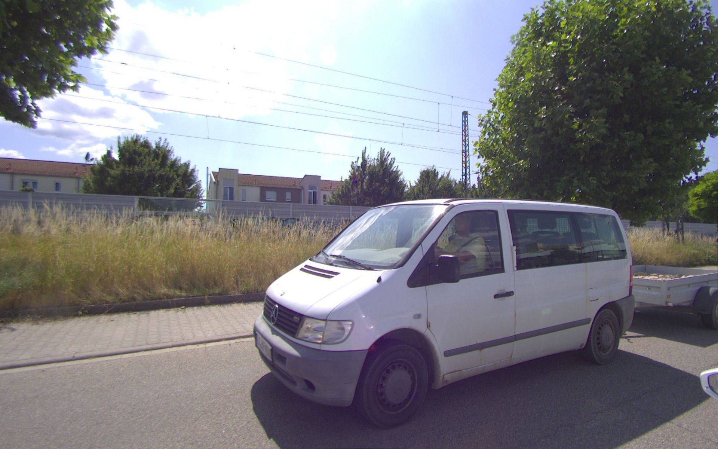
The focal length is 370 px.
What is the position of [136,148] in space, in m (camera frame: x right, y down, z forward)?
(-15.83, -5.34, 25.91)

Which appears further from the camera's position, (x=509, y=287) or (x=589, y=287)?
(x=589, y=287)

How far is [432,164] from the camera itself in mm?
40700

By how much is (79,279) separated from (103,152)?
917 inches

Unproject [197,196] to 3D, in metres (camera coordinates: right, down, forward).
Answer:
(-12.90, -2.33, 28.91)

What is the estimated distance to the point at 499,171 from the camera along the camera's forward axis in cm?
1165

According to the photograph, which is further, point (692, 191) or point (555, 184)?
point (692, 191)

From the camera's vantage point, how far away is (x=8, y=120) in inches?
245

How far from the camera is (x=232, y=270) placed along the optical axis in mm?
8154

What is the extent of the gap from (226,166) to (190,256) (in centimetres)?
3920

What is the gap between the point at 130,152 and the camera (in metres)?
25.4

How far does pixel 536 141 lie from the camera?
11.6 m

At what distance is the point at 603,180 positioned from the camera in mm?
10858

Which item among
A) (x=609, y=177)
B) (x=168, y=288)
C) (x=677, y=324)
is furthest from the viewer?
(x=609, y=177)

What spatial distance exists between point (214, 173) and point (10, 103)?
43929 mm

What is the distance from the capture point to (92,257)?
7079mm

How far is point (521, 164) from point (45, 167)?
1893 inches

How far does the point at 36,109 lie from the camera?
621 centimetres

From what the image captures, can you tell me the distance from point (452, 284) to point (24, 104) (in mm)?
7589

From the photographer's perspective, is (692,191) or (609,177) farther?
(692,191)

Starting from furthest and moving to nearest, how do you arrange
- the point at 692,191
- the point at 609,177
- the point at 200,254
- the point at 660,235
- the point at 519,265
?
the point at 692,191
the point at 660,235
the point at 609,177
the point at 200,254
the point at 519,265

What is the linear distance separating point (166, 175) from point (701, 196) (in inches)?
1370

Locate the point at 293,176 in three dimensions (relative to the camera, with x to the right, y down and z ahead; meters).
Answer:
(-10.22, -7.35, 55.29)
